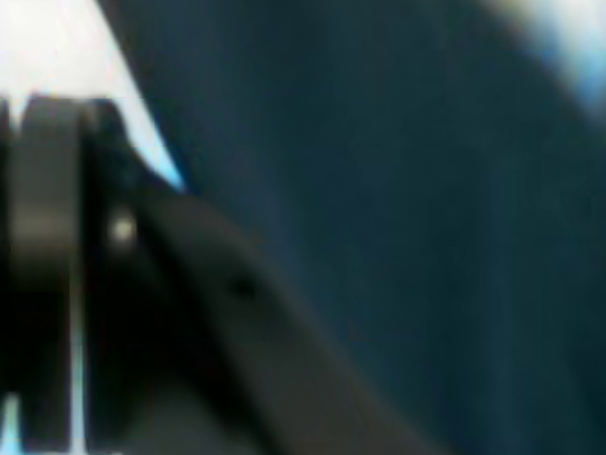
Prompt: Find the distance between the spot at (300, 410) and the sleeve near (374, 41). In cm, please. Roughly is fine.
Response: 13 cm

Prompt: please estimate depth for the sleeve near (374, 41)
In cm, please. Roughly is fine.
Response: 19 cm

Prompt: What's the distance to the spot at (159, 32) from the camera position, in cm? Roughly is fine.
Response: 17 cm

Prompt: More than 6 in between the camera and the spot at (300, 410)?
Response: No

